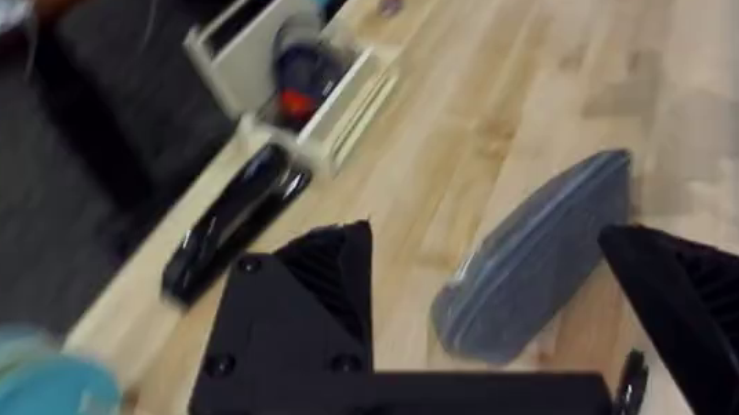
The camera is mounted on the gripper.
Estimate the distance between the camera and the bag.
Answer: 370 millimeters
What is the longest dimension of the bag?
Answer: 226 millimeters
